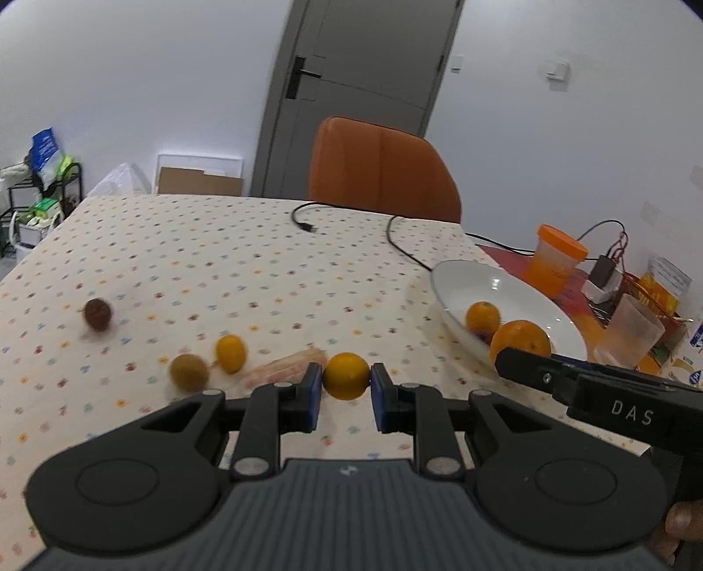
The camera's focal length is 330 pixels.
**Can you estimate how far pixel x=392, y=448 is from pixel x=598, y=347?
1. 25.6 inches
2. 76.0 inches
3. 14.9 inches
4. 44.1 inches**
3

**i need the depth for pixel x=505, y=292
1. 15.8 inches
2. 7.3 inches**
1

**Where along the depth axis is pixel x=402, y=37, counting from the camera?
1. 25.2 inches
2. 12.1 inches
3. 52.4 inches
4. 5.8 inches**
3

